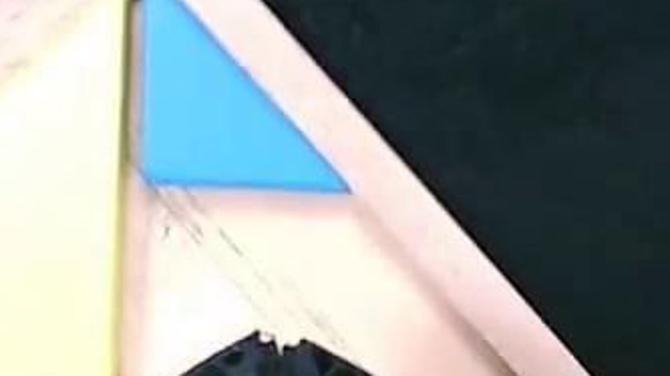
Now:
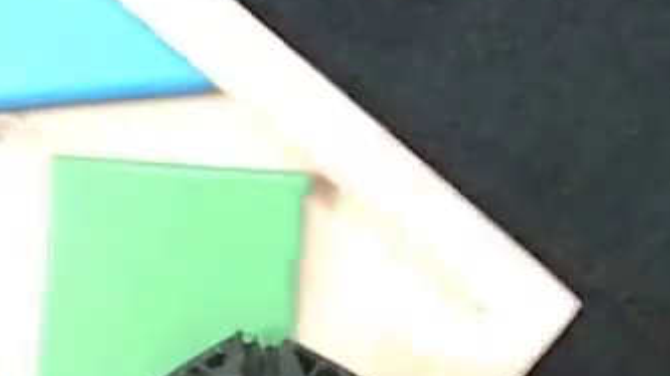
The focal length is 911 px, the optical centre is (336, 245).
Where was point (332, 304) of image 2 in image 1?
[411, 373]
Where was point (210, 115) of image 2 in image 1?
[334, 206]
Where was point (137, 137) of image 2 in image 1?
[274, 217]
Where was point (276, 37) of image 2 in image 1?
[395, 151]
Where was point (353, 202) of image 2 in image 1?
[436, 289]
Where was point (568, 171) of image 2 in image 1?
[609, 285]
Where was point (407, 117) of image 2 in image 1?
[488, 227]
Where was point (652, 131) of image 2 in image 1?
out of view
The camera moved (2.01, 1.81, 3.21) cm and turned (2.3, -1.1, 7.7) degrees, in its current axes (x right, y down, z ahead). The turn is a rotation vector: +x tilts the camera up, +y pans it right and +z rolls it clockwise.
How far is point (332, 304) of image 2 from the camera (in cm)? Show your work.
In image 1: (411, 373)
Lens distortion: small
Corrected for the turn = (411, 373) rotated by (-2.3, 1.1, -7.7) degrees = (448, 398)
Disparity in x = 448 - 332 = 116 px
Pixels from centre = 448 - 336 = 112 px
Depth = (focal length * move right - pixels from centre * move ahead) / disparity = (911 * 2.01 - 112 * 3.21) / 116 = (1831.11 - 359.52) / 116 = 1471.59 / 116 = 12.7 cm
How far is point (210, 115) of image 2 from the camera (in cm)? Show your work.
In image 1: (334, 206)
Lens distortion: small
Corrected for the turn = (334, 206) rotated by (-2.3, 1.1, -7.7) degrees = (349, 242)
Disparity in x = 349 - 210 = 139 px
Pixels from centre = 349 - 336 = 13 px
Depth = (focal length * move right - pixels from centre * move ahead) / disparity = (911 * 2.01 - 13 * 3.21) / 139 = (1831.11 - 41.73) / 139 = 1789.38 / 139 = 12.9 cm
